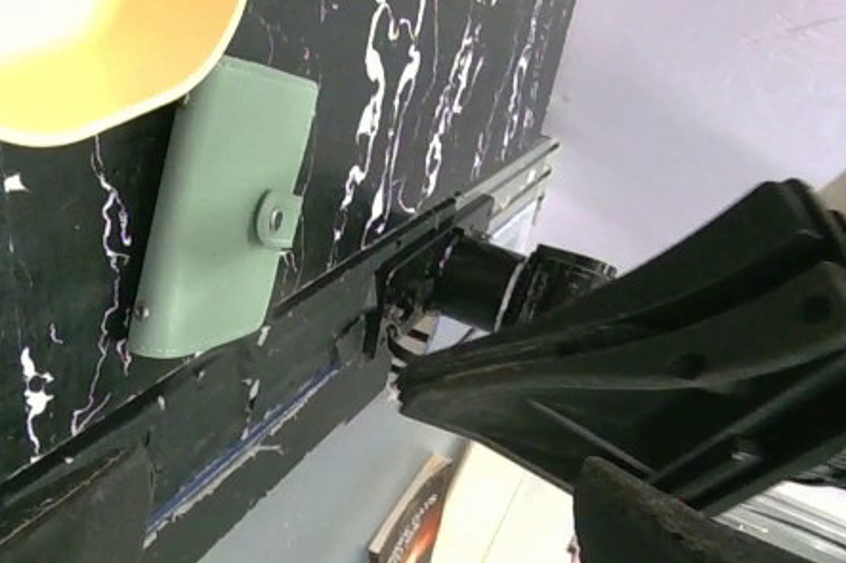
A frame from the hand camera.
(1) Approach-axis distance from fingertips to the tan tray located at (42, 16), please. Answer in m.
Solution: about 0.100 m
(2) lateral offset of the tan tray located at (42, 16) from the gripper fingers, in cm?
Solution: 7.9 cm to the left
